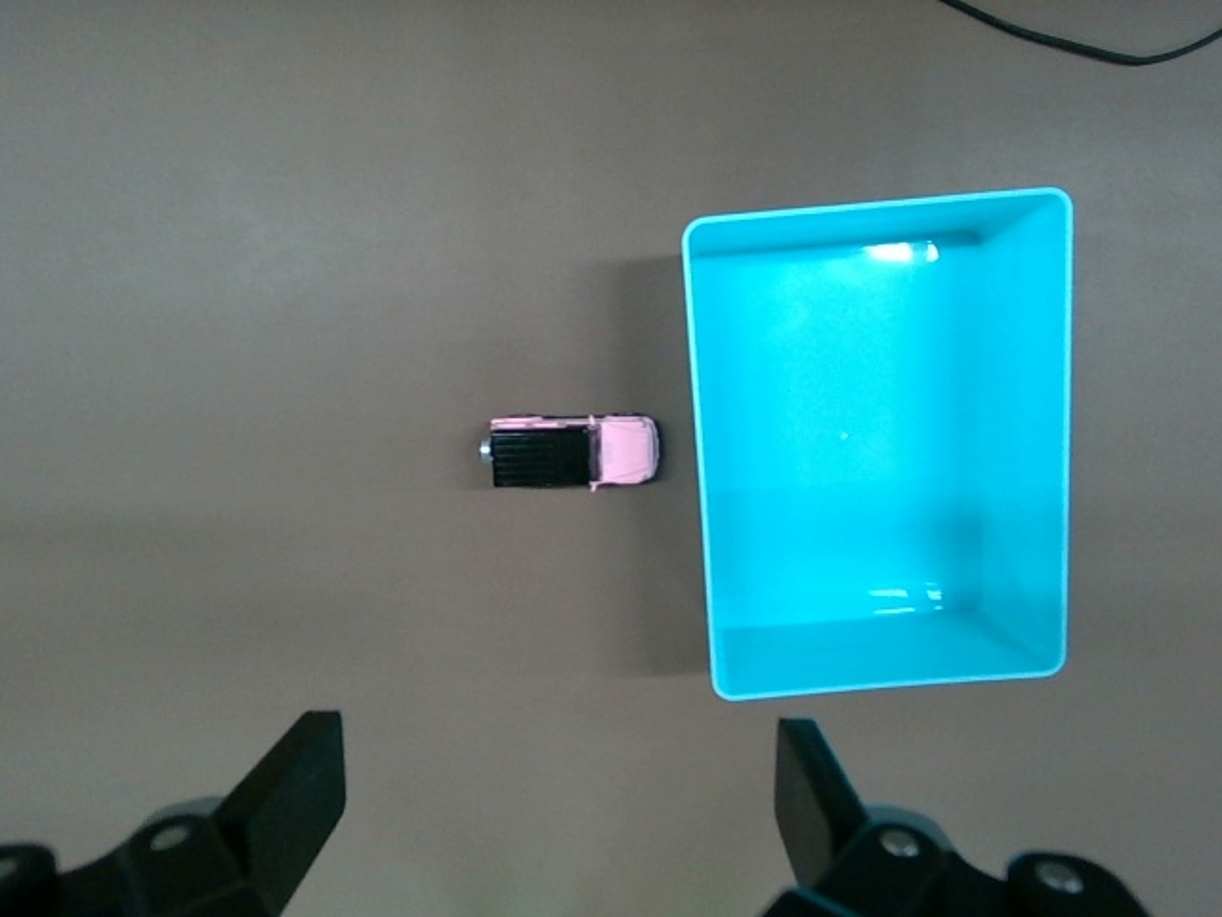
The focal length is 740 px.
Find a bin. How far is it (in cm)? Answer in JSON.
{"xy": [879, 574], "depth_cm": 59.0}
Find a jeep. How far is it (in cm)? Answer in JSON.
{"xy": [573, 451], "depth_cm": 54.1}
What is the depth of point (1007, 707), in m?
0.61
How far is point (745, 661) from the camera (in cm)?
52.8
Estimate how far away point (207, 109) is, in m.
0.55
